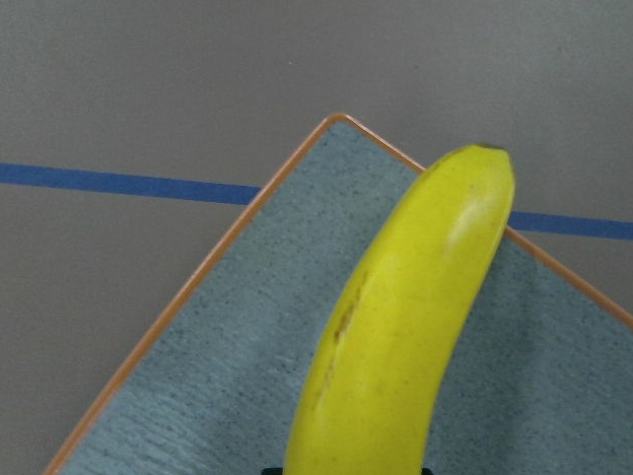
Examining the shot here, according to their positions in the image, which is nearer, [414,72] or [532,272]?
[532,272]

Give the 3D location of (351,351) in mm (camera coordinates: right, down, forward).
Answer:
(10, 32, 131)

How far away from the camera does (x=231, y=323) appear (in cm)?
17.9

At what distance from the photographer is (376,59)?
264mm

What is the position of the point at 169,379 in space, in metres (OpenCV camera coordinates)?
(-0.054, 0.052, 0.172)

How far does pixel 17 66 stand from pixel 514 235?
25.7 cm

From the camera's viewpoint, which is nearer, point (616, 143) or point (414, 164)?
point (414, 164)

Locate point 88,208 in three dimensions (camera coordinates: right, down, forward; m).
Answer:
(-0.114, -0.014, 0.235)

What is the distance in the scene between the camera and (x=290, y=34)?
0.261m

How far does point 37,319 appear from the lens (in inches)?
8.82

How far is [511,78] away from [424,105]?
55mm

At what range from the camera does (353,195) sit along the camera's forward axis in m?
0.189

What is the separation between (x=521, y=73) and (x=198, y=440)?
10.00 inches

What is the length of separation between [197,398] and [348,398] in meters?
0.074

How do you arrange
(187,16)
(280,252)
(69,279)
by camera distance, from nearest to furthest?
1. (280,252)
2. (69,279)
3. (187,16)

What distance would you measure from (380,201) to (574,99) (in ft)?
0.530

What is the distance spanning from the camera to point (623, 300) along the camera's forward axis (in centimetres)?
25.5

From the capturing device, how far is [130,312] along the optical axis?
0.750 ft

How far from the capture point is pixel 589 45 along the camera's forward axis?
27.9 centimetres

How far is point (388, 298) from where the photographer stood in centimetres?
13.6

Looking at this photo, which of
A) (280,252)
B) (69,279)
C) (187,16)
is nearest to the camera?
(280,252)

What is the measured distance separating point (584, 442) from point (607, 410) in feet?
0.051

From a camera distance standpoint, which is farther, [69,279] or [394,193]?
[69,279]
